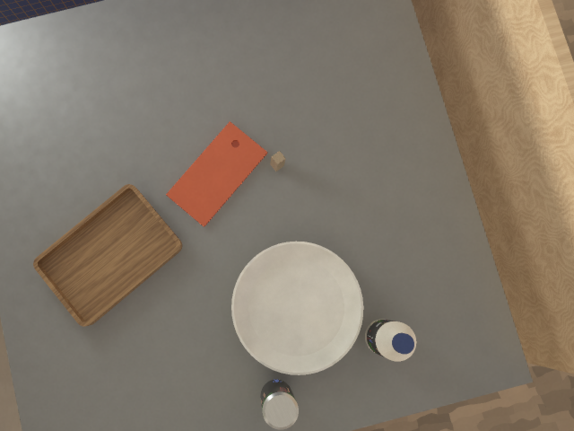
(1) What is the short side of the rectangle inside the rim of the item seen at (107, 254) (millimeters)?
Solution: ~133 mm
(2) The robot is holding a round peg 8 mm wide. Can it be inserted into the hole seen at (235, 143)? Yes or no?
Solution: Yes
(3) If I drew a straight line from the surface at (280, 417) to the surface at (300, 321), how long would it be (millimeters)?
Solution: ~188 mm
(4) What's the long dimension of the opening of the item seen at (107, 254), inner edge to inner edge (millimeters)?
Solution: ~204 mm
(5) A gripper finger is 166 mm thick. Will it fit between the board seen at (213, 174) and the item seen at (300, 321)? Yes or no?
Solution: No
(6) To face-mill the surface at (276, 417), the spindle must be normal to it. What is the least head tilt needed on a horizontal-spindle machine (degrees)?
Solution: ~90 deg
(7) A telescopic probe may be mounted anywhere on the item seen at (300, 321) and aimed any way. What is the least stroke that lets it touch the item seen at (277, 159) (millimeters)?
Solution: ~128 mm
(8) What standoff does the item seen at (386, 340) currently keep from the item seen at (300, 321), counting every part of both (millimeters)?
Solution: ~15 mm
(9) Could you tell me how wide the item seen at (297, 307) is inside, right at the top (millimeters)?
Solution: ~213 mm
